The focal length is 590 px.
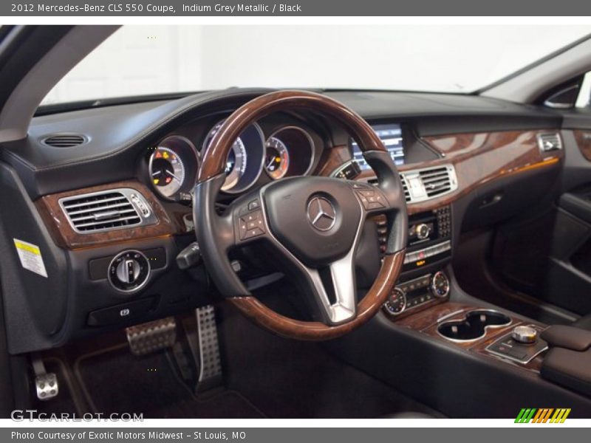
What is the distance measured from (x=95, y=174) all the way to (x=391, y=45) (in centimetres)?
269

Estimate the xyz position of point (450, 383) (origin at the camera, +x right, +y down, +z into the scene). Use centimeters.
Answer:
(41, 43, 156)

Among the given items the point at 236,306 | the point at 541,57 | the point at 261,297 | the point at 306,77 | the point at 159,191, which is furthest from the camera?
the point at 306,77

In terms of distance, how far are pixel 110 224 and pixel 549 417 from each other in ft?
3.61

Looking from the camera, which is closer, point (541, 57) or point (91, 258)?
point (91, 258)

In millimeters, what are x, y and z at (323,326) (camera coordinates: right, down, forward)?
(56, 209, 1163)

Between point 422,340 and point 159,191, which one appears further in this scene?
point 422,340

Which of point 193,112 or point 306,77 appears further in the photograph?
point 306,77

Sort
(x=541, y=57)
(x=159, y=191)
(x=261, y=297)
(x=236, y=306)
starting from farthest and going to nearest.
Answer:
(x=541, y=57) > (x=261, y=297) > (x=159, y=191) > (x=236, y=306)

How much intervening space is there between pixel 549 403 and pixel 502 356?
0.55 ft

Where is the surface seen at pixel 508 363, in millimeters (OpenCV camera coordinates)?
(535, 357, 1469)

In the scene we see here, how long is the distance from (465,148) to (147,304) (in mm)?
1213

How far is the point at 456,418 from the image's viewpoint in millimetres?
1539

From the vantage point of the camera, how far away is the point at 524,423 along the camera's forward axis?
1.37 metres

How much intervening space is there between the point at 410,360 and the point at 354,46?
2.71 metres

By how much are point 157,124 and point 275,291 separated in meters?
0.54

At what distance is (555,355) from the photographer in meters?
1.39

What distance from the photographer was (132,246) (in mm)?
1275

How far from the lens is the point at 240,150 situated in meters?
1.45

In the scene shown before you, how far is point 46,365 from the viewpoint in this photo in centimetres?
175

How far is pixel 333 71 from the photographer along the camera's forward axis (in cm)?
408

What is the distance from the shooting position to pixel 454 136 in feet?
6.61

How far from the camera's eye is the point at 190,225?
1363mm
